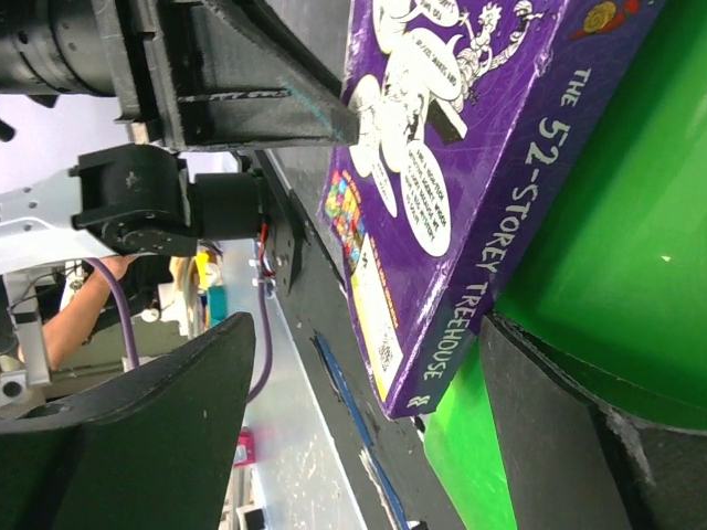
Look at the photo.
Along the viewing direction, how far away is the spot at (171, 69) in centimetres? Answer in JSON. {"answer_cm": 20.7}
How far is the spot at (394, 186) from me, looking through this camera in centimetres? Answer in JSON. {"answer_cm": 16.6}
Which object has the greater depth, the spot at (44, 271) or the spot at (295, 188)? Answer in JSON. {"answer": "spot at (44, 271)"}
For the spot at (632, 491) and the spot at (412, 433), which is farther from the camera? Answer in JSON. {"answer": "spot at (412, 433)"}
